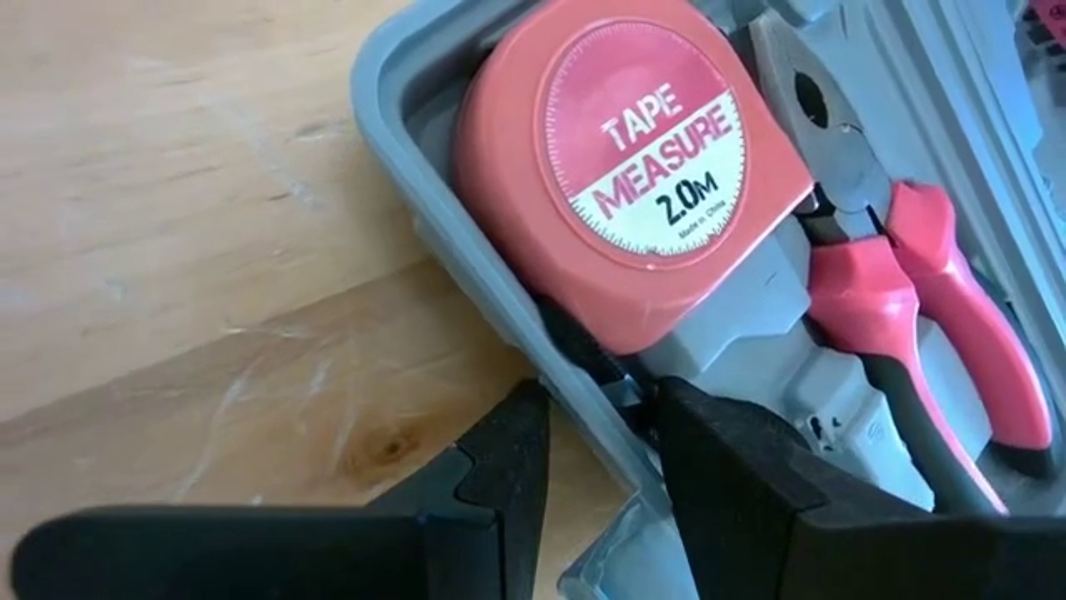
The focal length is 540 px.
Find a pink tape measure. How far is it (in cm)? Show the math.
Location: (630, 172)
Endpoints: (510, 36), (730, 272)
Span in pixels = sqrt((730 - 510)^2 + (272 - 36)^2) = 323 px
Actual span ≈ 5.4 cm
Depth = focal length * actual span / span in pixels = 540 * 5.4 / 323 = 9.0 cm
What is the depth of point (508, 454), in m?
0.070
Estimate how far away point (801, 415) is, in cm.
11.1
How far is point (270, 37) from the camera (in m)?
0.095
